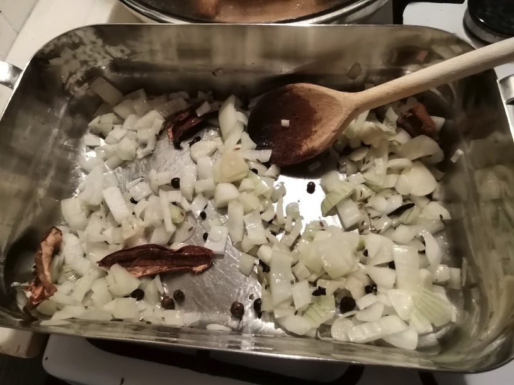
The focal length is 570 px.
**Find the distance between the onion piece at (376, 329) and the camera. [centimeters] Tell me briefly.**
Roughly 29.1 centimeters from the viewpoint.

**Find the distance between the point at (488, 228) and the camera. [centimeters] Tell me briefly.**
Roughly 30.7 centimeters from the viewpoint.

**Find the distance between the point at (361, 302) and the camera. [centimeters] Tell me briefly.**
Roughly 30.4 centimeters from the viewpoint.

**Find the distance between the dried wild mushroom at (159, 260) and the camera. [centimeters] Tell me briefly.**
Roughly 31.9 centimeters from the viewpoint.

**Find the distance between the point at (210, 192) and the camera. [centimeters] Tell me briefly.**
Roughly 34.4 centimeters from the viewpoint.

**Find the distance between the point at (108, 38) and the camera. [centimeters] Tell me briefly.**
Roughly 33.3 centimeters from the viewpoint.

